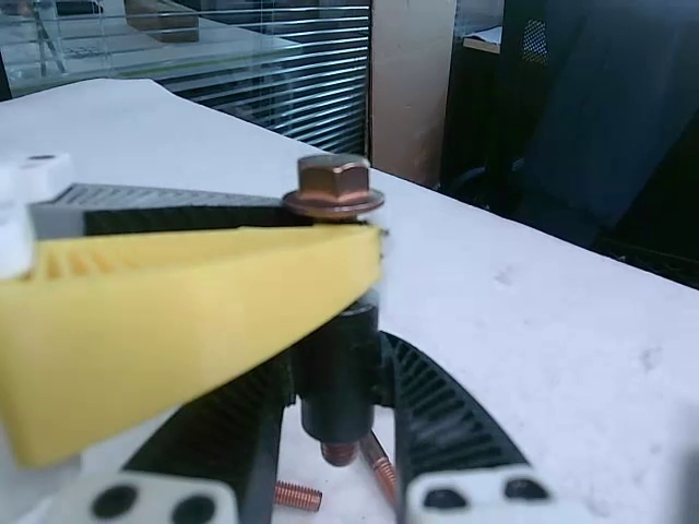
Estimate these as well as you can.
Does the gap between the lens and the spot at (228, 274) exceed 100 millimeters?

no

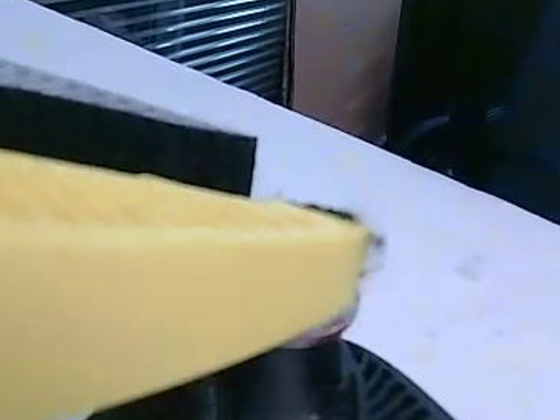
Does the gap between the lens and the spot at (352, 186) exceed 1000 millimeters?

no

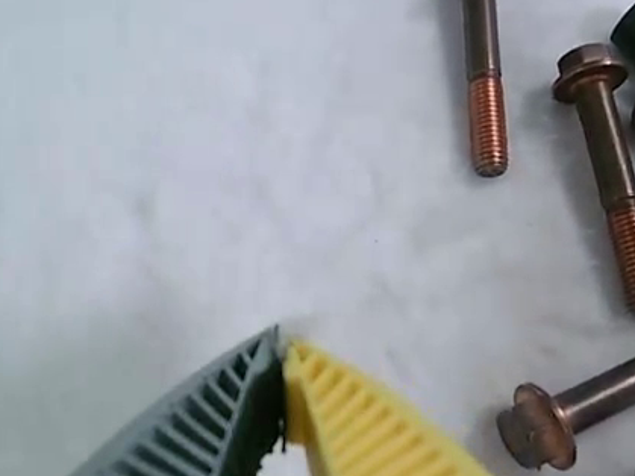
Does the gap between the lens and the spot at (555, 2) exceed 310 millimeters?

no

